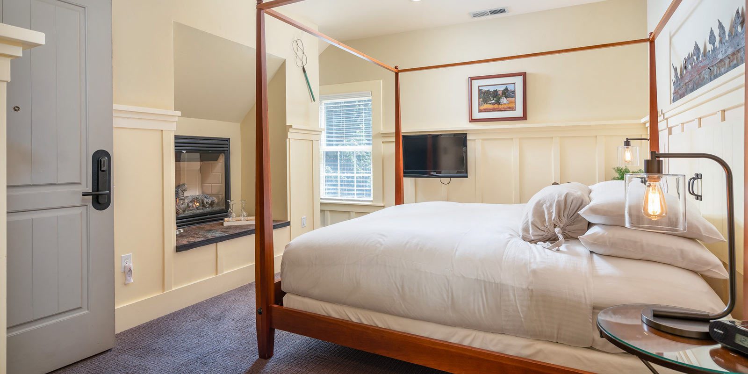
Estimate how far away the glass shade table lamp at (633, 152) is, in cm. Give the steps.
Opposite edges: (618, 165), (649, 139)
True span ~ 31.5 cm
Apparent span = sqrt((649 - 618)**2 + (165 - 139)**2) = 40 px
Focal length ~ 400 px
Depth = focal length * true span / apparent span = 400 * 31.5 / 40 = 315.0 cm
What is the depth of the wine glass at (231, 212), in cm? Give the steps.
Opposite edges: (233, 200), (230, 221)
True span ~ 20.2 cm
Apparent span = sqrt((233 - 230)**2 + (221 - 200)**2) = 21 px
Depth = focal length * true span / apparent span = 400 * 20.2 / 21 = 384.8 cm
